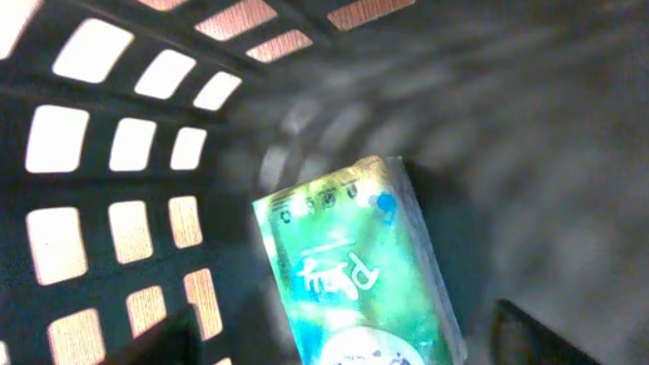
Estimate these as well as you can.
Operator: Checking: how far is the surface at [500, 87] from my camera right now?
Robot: 0.131 metres
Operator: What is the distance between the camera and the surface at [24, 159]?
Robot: 0.112 metres
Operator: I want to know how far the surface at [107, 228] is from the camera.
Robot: 0.131 metres
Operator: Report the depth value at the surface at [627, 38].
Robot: 0.116 metres
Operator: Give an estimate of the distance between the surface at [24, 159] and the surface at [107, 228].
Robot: 0.030 metres
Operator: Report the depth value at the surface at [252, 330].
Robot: 0.167 metres
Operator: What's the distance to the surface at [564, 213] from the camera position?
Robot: 0.125 metres
